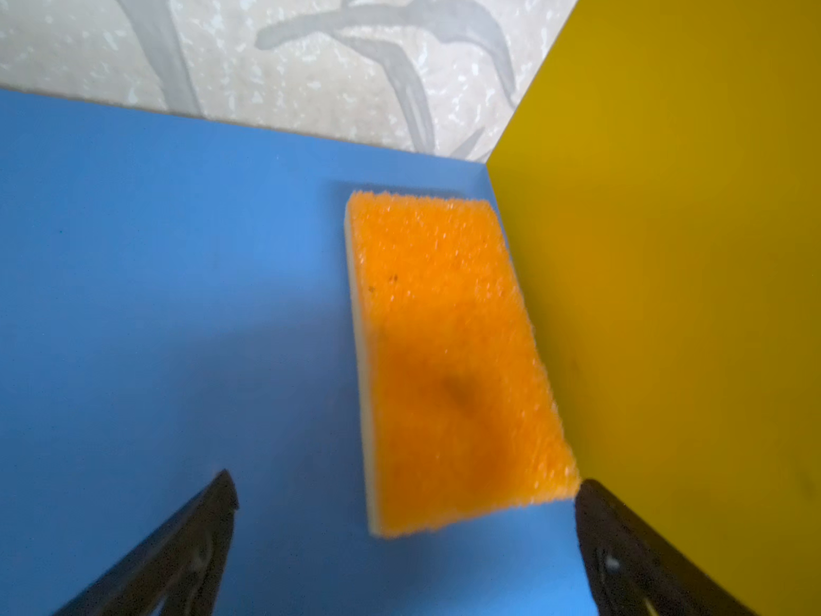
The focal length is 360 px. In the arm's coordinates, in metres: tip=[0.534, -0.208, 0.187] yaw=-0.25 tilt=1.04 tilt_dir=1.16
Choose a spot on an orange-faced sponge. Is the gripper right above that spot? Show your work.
Orange-faced sponge: at (447, 355)
Spot straight below the gripper: (391, 506)
Offset right in the image ≈ 0.019 m
Offset up in the image ≈ 0.043 m
Image right, in the arm's axes = (cos(yaw), sin(yaw)) = (cos(-0.25), sin(-0.25)) = (0.969, -0.247)
Image up, in the arm's axes = (-sin(yaw), cos(yaw)) = (0.247, 0.969)
Move = offset right × image right + offset up × image up = 0.019 × (0.969, -0.247) + 0.043 × (0.247, 0.969) = (0.029, 0.037) m
Target = tip + move = (0.534, -0.208) + (0.029, 0.037) = (0.563, -0.171) m
Length of the move = √(0.029² + 0.037²) = 0.047 m
Lined up (within 0.02 m)? 0.047 ≥ 0.02, so no
